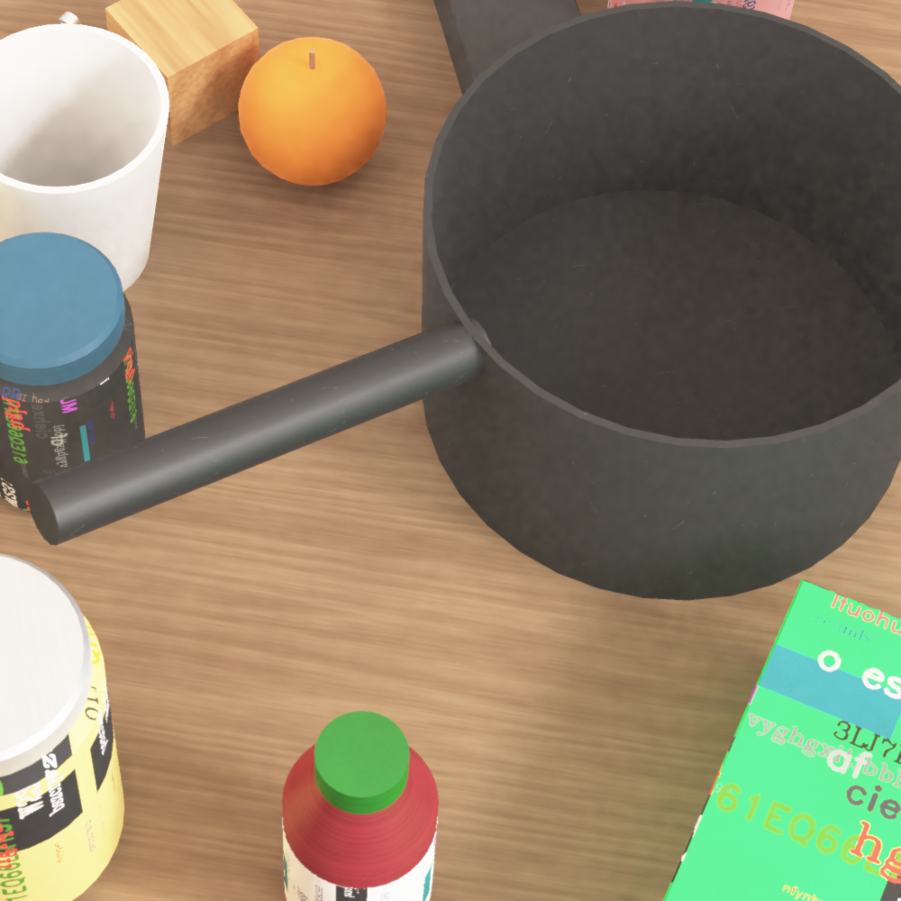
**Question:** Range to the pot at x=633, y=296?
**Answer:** The depth is 1088 mm.

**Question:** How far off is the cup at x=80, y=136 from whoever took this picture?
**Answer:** Estimated at 1081 mm.

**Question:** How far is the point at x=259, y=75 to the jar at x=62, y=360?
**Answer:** Roughly 195 mm in a straight line.

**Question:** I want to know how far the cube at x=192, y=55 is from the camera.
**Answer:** That's 1092 mm.

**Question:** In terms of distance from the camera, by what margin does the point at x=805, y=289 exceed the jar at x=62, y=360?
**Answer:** It's 153 mm farther away.

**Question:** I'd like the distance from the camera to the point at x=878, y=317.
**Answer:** The depth is 1088 mm.

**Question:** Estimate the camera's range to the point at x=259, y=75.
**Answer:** The depth is 1084 mm.

